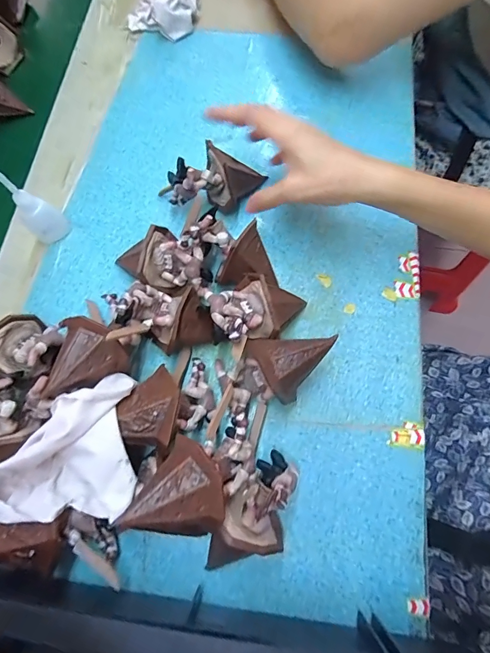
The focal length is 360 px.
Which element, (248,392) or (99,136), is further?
(99,136)

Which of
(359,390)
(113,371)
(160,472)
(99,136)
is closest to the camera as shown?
(160,472)

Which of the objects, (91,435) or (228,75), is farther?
(228,75)

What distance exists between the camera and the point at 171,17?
1.447 feet

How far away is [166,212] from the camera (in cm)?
39.5

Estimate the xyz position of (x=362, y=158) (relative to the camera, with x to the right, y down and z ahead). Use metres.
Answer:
(0.096, -0.137, 0.293)

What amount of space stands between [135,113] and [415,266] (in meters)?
0.37

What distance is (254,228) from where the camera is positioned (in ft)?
1.10

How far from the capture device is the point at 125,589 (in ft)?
0.96

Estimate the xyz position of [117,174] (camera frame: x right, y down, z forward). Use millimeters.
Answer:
(-146, -175, 412)

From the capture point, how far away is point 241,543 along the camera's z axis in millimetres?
256

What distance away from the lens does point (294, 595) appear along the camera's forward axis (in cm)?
29.4

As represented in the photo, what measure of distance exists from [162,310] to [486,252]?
29.0cm

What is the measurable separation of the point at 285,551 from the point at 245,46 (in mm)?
566

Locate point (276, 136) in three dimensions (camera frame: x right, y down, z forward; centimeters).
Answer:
(2.7, -16.1, 30.4)

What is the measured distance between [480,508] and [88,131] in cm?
57.7

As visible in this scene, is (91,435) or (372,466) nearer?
(91,435)

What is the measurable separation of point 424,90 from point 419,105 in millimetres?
29

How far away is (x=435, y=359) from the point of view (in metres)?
0.48

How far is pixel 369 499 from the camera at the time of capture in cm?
31.1

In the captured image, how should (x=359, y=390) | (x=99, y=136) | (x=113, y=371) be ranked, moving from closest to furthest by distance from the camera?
1. (x=113, y=371)
2. (x=359, y=390)
3. (x=99, y=136)

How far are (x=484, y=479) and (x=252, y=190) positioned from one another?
37.2 centimetres

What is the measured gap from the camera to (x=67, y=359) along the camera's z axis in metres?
0.29
